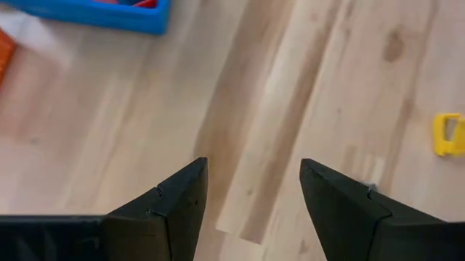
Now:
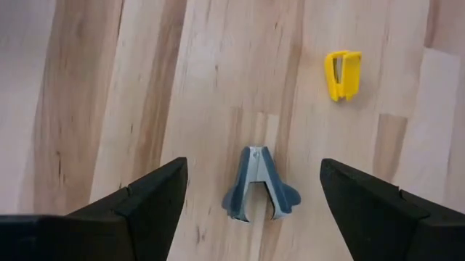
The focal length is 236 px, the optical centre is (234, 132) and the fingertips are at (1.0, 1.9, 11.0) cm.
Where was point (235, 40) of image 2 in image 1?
[357, 91]
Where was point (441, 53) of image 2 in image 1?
out of view
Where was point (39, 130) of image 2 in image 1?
[202, 136]
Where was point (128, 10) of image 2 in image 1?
[279, 57]
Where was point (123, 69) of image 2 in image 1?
[268, 101]
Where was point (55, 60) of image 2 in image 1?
[222, 88]
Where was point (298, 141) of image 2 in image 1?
[400, 184]
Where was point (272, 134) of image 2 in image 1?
[377, 173]
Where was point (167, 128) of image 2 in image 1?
[293, 153]
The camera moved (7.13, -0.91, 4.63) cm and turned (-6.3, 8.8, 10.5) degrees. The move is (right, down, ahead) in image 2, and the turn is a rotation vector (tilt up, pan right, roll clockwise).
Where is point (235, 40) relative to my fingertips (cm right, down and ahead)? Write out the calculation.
In image 1: (357, 91)
Lens distortion: small
Without the rotation = (357, 91) rotated by (6.3, -8.8, -10.5) degrees = (306, 49)
Parallax in x = 306 - 235 = 71 px
Pixels from centre = 306 - 234 = 72 px
Depth = (focal length * move right - pixels from centre * move ahead) / parallax = (236 * 7.13 - 72 * 4.63) / 71 = (1682.68 - 333.36) / 71 = 1349.32 / 71 = 19.0 cm
Right of the camera = (x - centre x) * depth / focal length = (235 - 234) * 19.0 / 236 = 0.1 cm
Down from the camera = (y - centre y) * depth / focal length = (40 - 132) * 19.0 / 236 = -7.4 cm
From the fingertips = (right, down, depth) - fingertips = (0.1, -7.4, 19.0) - (1.0, 1.9, 11.0) = (-0.9, -9.3, 8.0) cm
Between the fingers? no
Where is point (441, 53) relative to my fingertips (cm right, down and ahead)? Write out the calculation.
In image 1: out of view, so can't triangulate
Depth ≈ 23.0 cm
Right of the camera ≈ 20.5 cm
Down from the camera ≈ -7.9 cm
From the fingertips = (right, down, depth) - fingertips = (20.5, -7.9, 23.0) - (1.0, 1.9, 11.0) = (19.5, -9.8, 12.0) cm
Between the fingers? no
